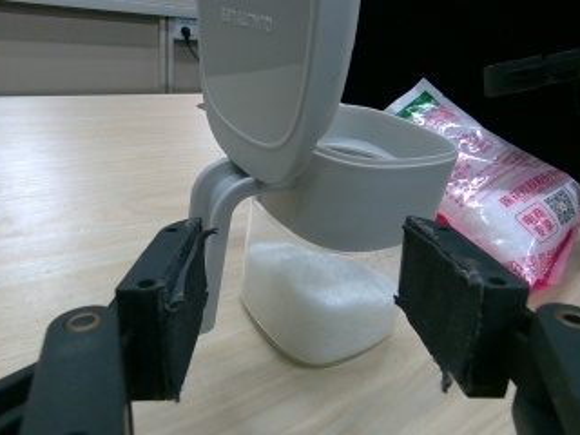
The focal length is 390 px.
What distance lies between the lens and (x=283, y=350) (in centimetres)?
18.9

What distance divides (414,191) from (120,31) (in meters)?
1.687

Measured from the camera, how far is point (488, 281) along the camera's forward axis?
0.245 feet

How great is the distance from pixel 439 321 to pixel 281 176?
6.1 cm

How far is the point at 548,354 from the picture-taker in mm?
62

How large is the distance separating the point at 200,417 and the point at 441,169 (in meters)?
0.134

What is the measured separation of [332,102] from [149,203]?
0.223 m

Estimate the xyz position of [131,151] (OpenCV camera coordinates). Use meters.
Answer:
(-0.155, -0.065, 0.378)

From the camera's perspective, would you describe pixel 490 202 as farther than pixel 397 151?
Yes

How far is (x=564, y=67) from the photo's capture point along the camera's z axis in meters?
0.306

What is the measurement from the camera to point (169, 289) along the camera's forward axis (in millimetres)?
73

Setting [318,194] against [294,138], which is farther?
[318,194]

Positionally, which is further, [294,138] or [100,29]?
[100,29]

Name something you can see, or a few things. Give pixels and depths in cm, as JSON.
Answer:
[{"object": "container", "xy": [323, 263], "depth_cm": 16.0}]

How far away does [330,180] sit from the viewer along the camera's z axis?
0.448 feet

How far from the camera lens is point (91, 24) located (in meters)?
1.432

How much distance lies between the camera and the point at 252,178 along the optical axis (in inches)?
5.40

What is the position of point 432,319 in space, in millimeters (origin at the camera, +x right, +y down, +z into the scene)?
(32, 23, 90)
